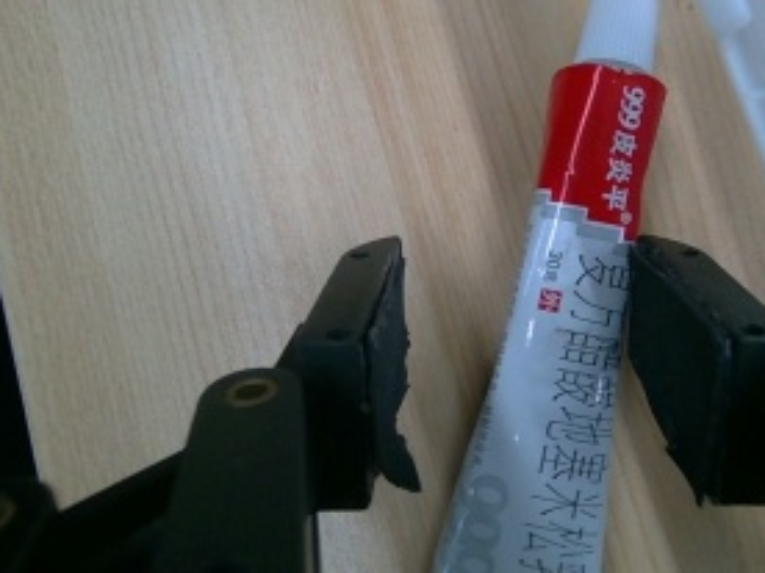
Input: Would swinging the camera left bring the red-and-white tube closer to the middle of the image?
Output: no
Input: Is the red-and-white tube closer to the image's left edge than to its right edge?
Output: no
